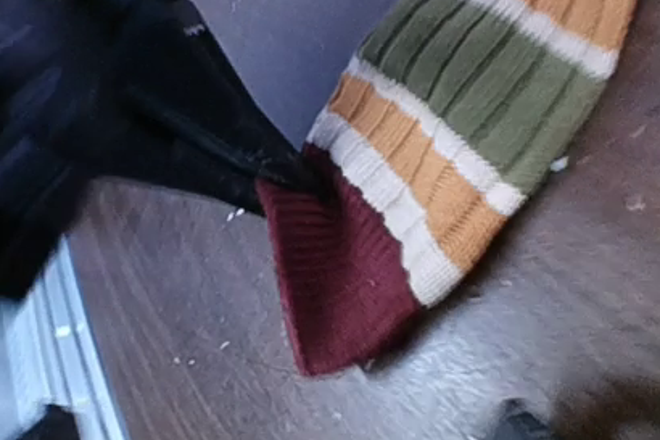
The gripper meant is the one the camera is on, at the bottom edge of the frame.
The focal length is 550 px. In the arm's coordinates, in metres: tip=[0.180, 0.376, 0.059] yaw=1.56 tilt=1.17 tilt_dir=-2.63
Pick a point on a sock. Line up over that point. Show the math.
Sock: pixel (472, 86)
Where the gripper would land: (436, 426)
Gap right in the image ~ 0.028 m
Gap up in the image ~ 0.083 m
Image right, in the arm's axes = (cos(yaw), sin(yaw)) = (cos(1.56), sin(1.56)) = (0.011, 1.000)
Image up, in the arm's axes = (-sin(yaw), cos(yaw)) = (-1.000, 0.011)
Move = gap right * image right + gap up * image up = 0.028 * (0.011, 1.000) + 0.083 * (-1.000, 0.011) = (-0.083, 0.029) m
Target = tip + move = (0.180, 0.376) + (-0.083, 0.029) = (0.097, 0.405) m
Length of the move = sqrt((-0.083)**2 + 0.029**2) = 0.088 m
Lined up already (within 0.02 m)? 0.088 >= 0.02, so no
